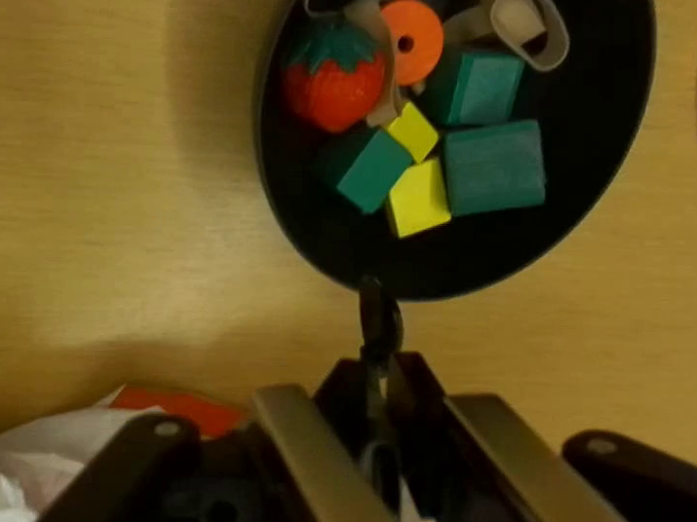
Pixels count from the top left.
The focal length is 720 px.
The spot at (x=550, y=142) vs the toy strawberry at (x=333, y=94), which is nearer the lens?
toy strawberry at (x=333, y=94)
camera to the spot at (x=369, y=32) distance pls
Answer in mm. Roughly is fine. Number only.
300
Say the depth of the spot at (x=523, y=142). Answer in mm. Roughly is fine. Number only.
330
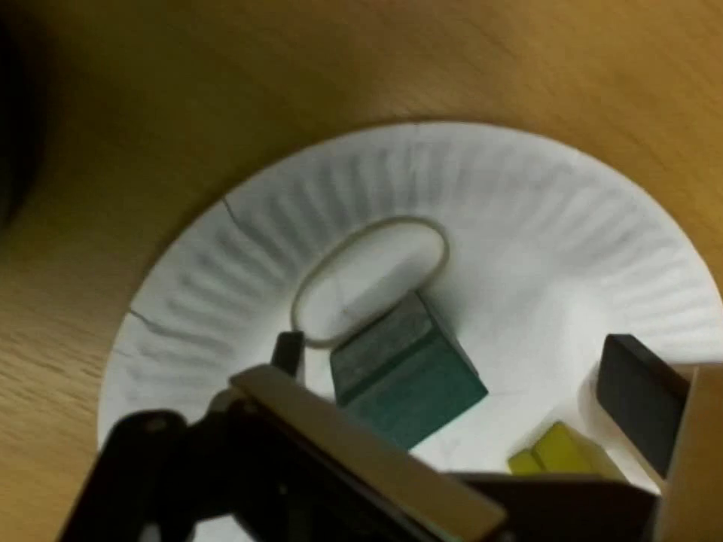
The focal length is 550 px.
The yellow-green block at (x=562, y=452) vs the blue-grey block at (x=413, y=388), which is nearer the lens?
blue-grey block
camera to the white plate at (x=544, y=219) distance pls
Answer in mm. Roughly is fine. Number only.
189
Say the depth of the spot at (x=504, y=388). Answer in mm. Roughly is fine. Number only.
210
